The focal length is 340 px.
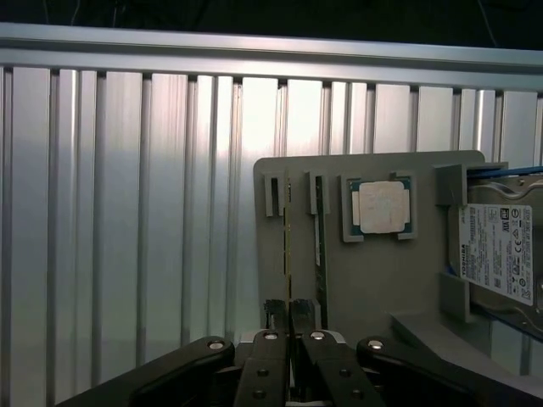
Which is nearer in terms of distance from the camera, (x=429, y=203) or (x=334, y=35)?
(x=429, y=203)

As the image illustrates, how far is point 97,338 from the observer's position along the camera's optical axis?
0.971 feet

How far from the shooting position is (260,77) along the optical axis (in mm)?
297

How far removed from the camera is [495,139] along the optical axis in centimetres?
30.3

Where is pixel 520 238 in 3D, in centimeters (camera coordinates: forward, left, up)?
(20.4, -15.4, -1.9)

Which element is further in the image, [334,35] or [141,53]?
[334,35]

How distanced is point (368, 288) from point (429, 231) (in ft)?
0.24

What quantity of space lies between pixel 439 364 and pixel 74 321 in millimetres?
308

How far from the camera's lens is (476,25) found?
115.3 cm

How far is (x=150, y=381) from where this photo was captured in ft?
0.27

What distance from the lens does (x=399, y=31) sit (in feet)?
3.70

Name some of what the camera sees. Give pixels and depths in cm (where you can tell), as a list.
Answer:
- square silver CPU (379, 207): 27.7 cm
- holder (374, 280): 29.1 cm
- hard drive (498, 253): 22.4 cm
- ram (288, 247)

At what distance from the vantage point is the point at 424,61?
11.74 inches

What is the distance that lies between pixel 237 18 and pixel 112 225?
1.02m

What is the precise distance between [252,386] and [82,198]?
274mm

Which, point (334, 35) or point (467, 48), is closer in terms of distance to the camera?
point (467, 48)

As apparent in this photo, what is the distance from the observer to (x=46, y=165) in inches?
11.50

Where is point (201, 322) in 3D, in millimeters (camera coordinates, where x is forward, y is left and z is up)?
(297, 62, -103)
